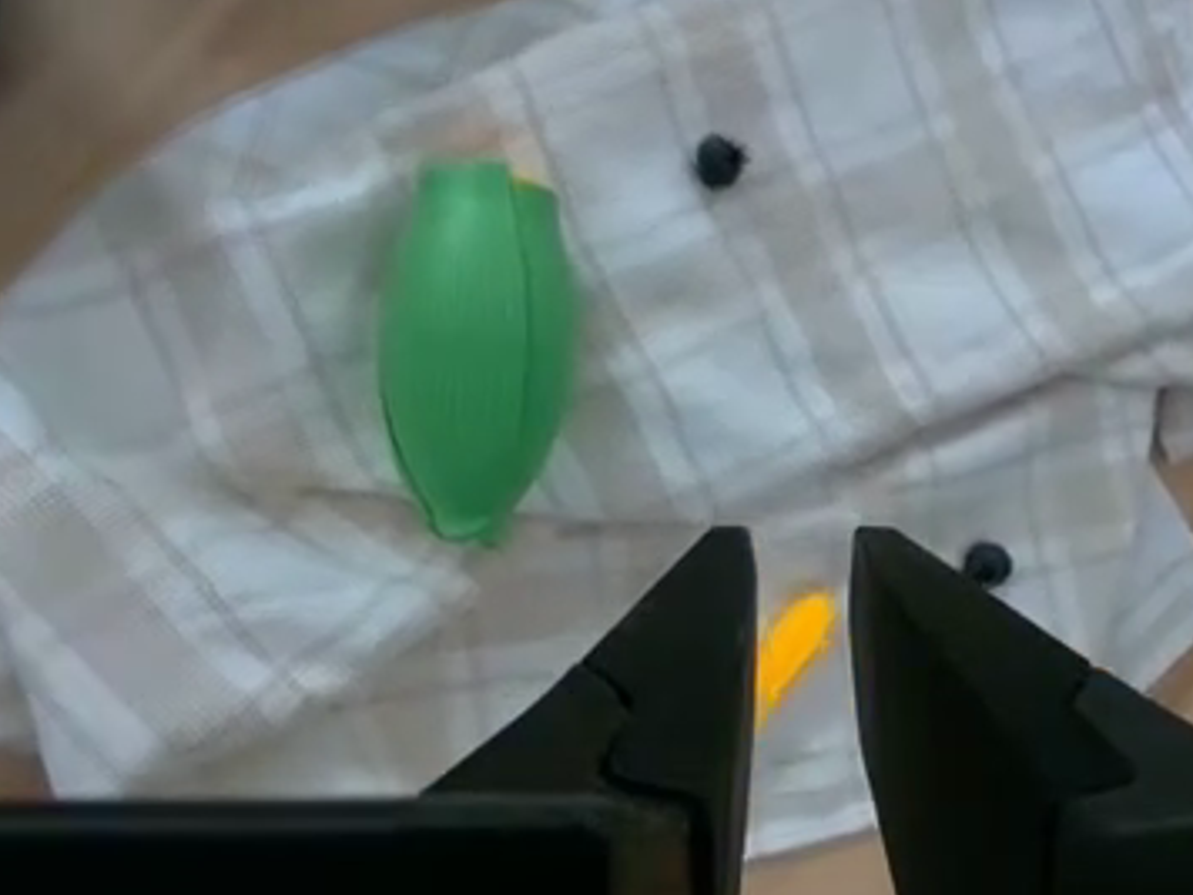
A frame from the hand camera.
**Assuming the green pod stays put, should the dark berry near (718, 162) be carried down or up in the picture to reach it?**
down

**Hey, quick question: would the green pod be narrow enough for the gripper if the fingers open to 0.03 m?**
no

**Looking at this image, is the dark berry placed to the right or the left of the green pod?**
right

**Which way should someone move the white checked towel near (909, 333) so it appears centred left-to-right in the photo, with the camera unchanged?**
left

